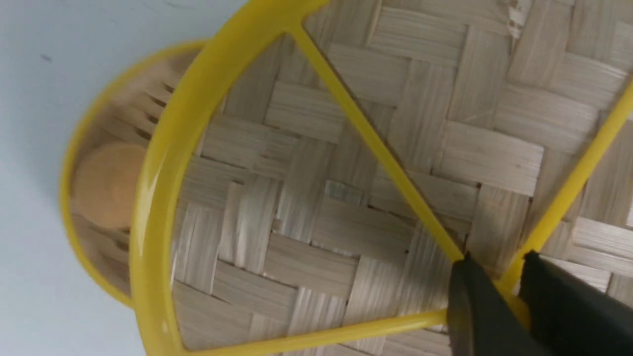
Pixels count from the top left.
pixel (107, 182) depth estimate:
28.8 centimeters
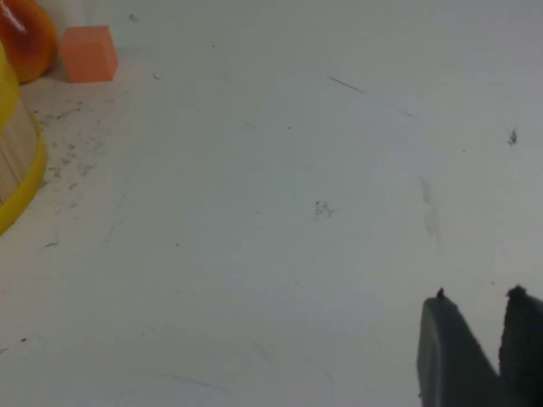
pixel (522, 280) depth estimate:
27.3 centimeters
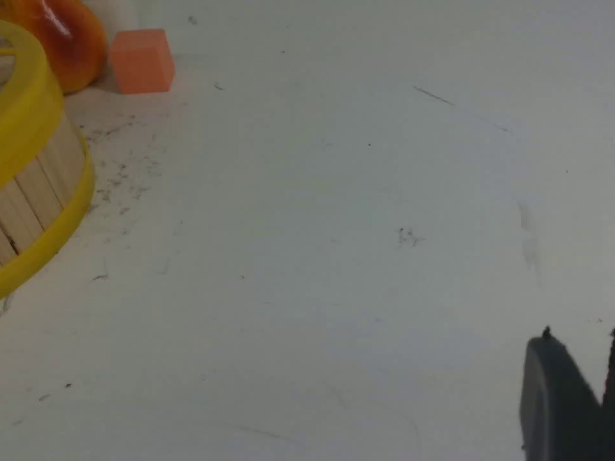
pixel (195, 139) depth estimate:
41.3 centimeters
